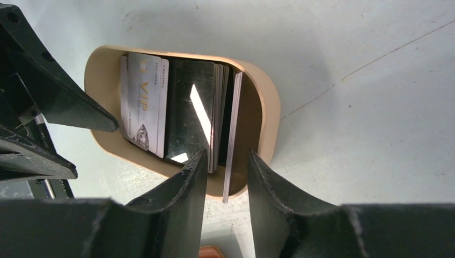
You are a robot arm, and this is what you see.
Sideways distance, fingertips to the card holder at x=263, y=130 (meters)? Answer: 0.023 m right
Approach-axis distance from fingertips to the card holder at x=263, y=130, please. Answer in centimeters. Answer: 0.9 cm
